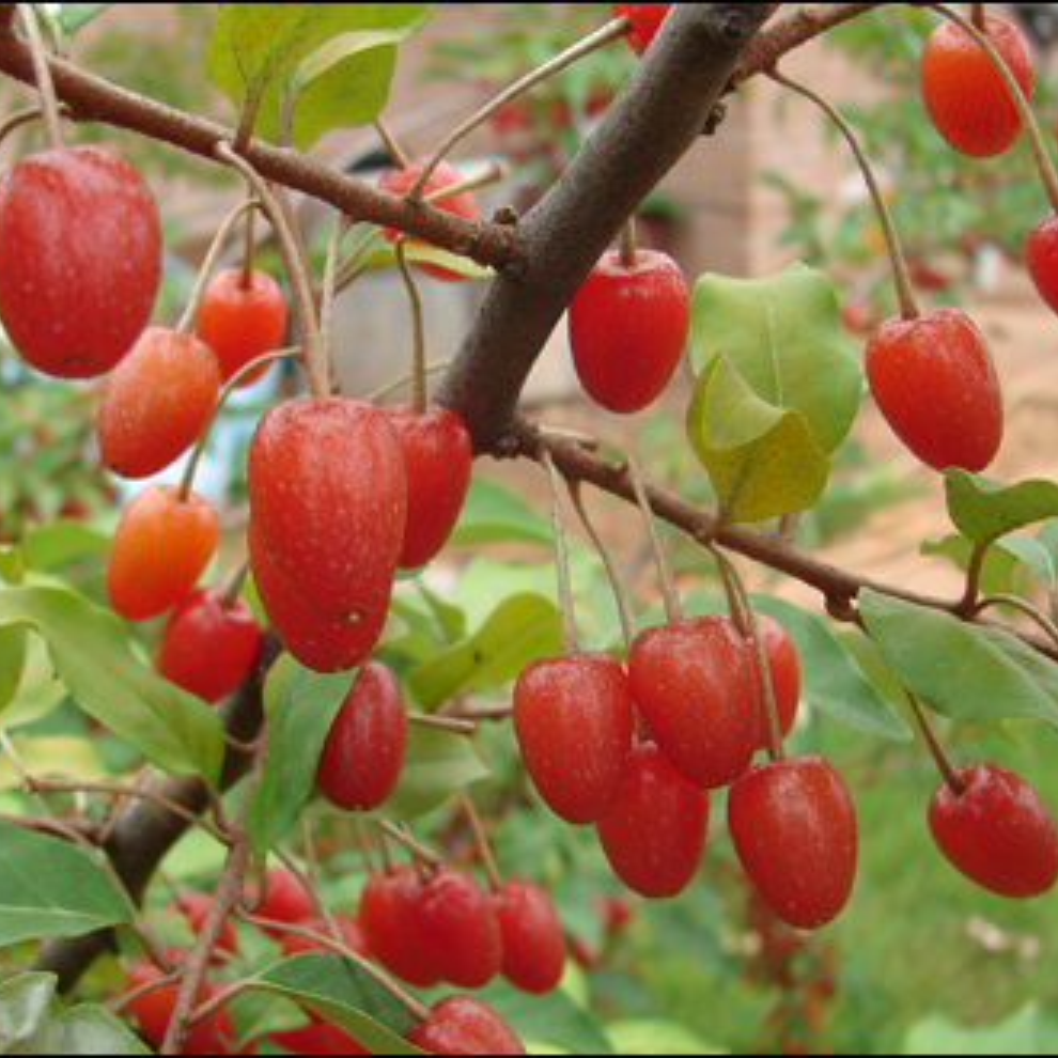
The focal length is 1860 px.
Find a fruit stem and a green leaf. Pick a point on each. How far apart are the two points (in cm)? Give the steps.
Fruit stem: pixel (290, 267), depth ≈ 14.6 cm
Green leaf: pixel (1011, 694), depth ≈ 16.5 cm
Difference across the image ≈ 7.1 cm
Depth difference = 16.5 - 14.6 = 1.9 cm
Total distance = √(difference across the image² + depth difference²) = √(7.1² + 1.9²) = 7.3 cm
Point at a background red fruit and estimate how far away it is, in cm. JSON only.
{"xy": [72, 258], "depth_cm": 13.0}
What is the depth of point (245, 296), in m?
0.201
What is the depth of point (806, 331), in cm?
19.8
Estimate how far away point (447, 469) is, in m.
0.163
